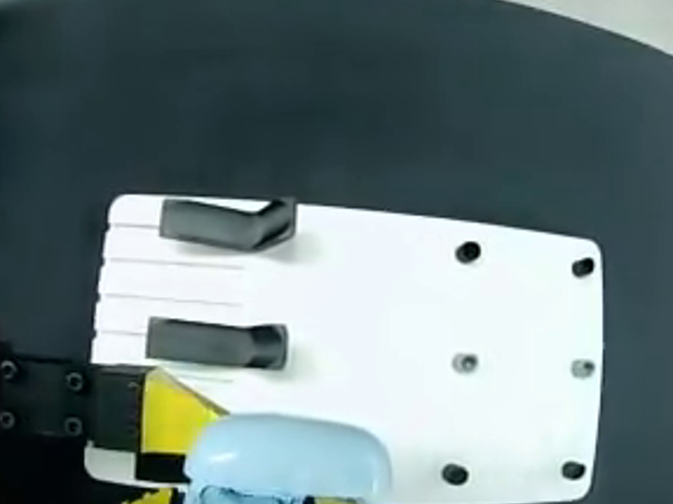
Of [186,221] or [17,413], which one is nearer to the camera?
[17,413]

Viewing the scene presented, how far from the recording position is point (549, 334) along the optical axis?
10.73 inches

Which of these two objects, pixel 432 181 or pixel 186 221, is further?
pixel 432 181

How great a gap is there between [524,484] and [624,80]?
12.37 inches

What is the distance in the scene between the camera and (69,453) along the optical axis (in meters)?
0.227

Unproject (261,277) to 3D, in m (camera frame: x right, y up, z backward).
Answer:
(-0.039, -0.014, -0.259)

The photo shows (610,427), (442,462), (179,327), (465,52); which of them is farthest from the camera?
(465,52)

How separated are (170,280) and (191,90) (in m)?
0.124

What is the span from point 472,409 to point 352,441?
17.2 centimetres

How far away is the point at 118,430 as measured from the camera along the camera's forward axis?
10.8 cm

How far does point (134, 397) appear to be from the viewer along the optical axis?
0.360ft

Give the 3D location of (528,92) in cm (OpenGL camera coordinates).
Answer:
(13.9, 11.4, -32.1)

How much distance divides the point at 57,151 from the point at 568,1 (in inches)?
65.35

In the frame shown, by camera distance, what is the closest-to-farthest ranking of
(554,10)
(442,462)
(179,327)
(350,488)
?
1. (350,488)
2. (179,327)
3. (442,462)
4. (554,10)

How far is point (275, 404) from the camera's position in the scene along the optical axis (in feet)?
0.801

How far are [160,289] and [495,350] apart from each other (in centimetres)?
18.8

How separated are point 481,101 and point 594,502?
269 mm

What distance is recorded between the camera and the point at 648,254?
0.305m

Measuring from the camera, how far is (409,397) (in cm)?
25.4

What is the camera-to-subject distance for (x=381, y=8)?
32.3cm

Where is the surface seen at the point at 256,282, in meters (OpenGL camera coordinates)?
(-0.042, -0.016, -0.258)

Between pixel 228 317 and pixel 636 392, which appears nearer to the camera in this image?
pixel 228 317

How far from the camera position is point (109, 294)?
0.247m
